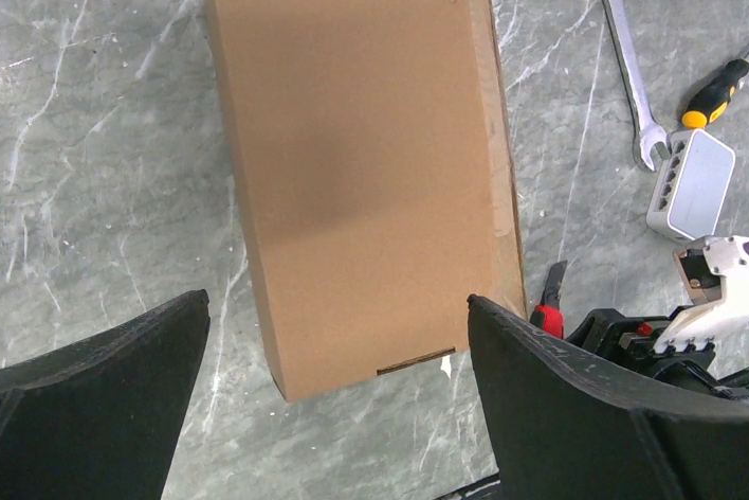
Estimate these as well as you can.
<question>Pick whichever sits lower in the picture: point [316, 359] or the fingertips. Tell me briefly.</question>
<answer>Point [316, 359] is lower in the picture.</answer>
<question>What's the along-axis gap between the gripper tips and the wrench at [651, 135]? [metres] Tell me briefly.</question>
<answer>Along the tool axis, the wrench at [651, 135] sits beyond the tool tip by 0.29 m.</answer>
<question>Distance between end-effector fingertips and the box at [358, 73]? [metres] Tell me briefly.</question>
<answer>Measured from the fingertips, the box at [358, 73] is 0.18 m away.</answer>
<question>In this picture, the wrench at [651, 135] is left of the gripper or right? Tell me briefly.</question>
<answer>With respect to the fingers, the wrench at [651, 135] is located on the right.</answer>
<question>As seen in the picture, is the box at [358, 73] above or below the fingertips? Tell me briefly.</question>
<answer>In the picture, the box at [358, 73] is above the fingertips.</answer>
